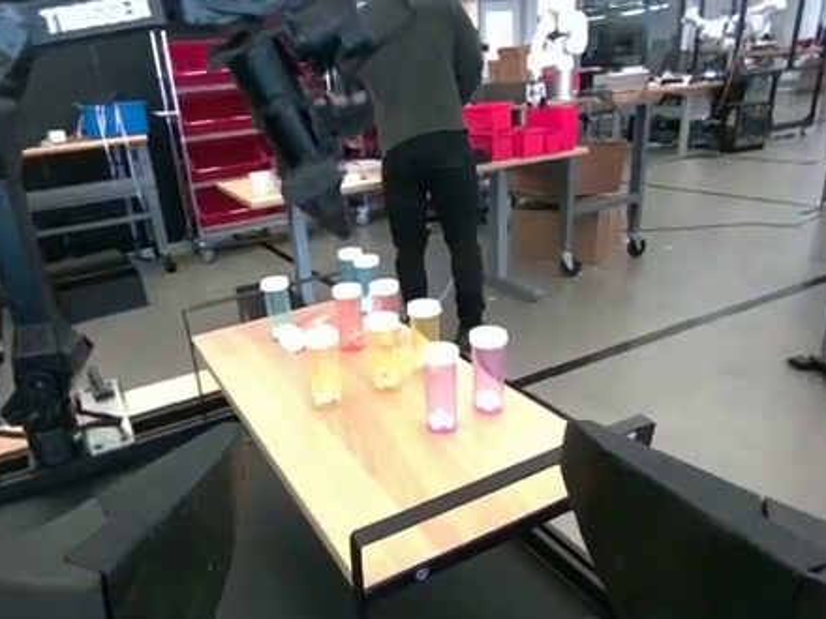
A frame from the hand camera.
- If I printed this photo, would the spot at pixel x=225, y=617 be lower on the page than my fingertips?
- yep
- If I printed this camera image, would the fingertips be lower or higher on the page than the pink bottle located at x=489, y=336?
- lower
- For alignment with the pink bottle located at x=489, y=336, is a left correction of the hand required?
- nope
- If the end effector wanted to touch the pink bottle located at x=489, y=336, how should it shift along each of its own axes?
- right 9.2 centimeters, then down 9.4 centimeters, then forward 31.1 centimeters
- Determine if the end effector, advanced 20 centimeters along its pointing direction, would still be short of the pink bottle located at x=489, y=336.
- yep
